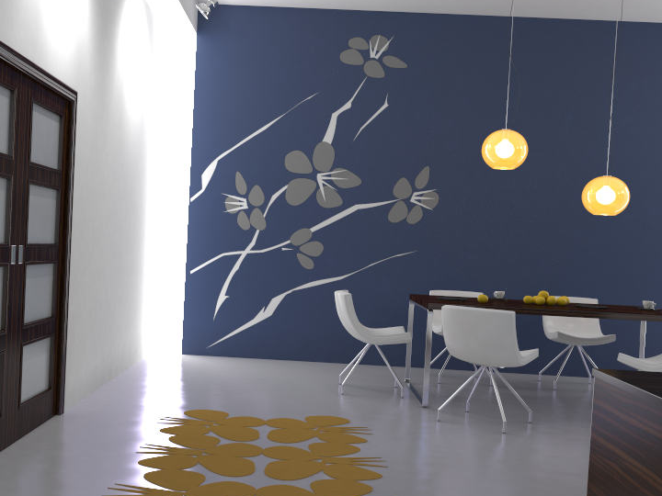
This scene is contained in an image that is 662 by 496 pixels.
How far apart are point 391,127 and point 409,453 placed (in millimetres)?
4200

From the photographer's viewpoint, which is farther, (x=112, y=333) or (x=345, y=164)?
(x=345, y=164)

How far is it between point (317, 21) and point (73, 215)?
12.8ft

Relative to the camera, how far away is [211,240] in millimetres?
8101

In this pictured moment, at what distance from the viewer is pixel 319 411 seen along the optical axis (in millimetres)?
5713

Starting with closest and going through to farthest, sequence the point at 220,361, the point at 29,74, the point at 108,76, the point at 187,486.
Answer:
the point at 187,486
the point at 29,74
the point at 108,76
the point at 220,361

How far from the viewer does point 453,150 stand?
26.8 feet

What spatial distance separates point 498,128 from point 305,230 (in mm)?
2142

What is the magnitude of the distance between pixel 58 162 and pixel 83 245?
2.36 ft

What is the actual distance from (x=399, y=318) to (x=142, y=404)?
329 cm

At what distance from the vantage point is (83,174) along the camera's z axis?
5355mm

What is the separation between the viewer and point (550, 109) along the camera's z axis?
8.18m

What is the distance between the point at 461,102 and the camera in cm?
816

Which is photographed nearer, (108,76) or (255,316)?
(108,76)

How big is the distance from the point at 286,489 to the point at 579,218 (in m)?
5.32

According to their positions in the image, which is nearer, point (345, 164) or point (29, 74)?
point (29, 74)

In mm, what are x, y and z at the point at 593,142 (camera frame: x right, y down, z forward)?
(2561, -1026, 8196)

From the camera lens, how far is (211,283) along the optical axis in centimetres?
810

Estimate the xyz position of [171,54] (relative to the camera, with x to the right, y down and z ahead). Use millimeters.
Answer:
(-1646, -1994, 8383)

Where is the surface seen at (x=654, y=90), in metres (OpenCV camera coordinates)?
(3.14, -1.53, 8.21)

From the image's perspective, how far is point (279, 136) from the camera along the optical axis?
26.6ft

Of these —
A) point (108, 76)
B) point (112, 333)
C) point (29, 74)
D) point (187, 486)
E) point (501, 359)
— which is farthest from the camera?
point (112, 333)

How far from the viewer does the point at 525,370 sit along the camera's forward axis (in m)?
8.18
